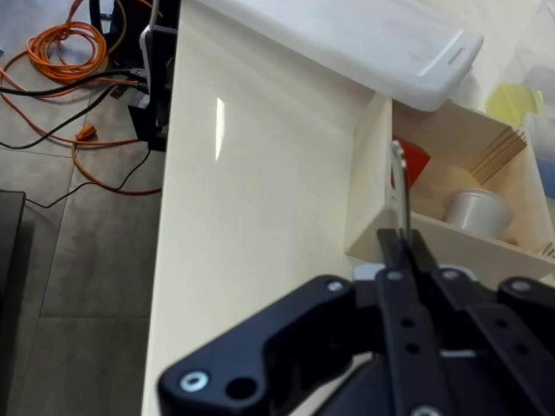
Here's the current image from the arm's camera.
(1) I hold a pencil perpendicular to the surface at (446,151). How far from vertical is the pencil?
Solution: 89 degrees
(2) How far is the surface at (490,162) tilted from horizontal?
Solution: 90 degrees
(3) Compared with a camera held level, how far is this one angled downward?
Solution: 54 degrees
